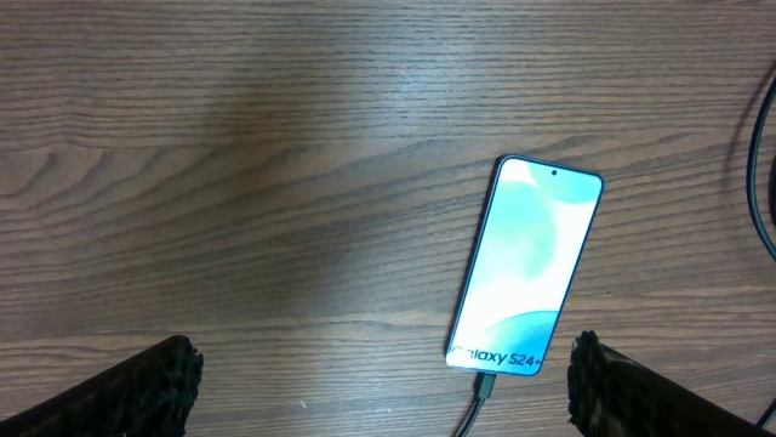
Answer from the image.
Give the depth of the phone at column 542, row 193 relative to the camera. About 26.1 cm
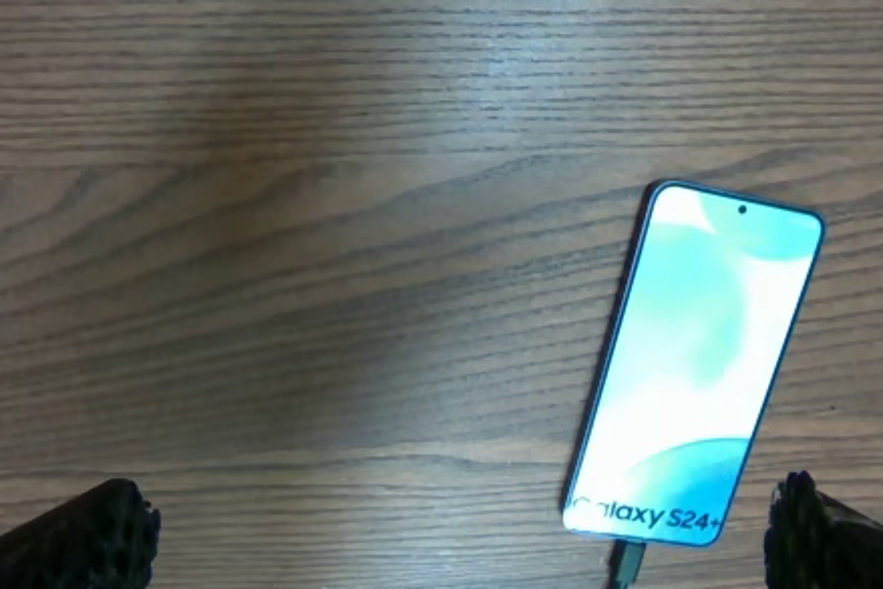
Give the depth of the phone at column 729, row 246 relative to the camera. About 26.1 cm
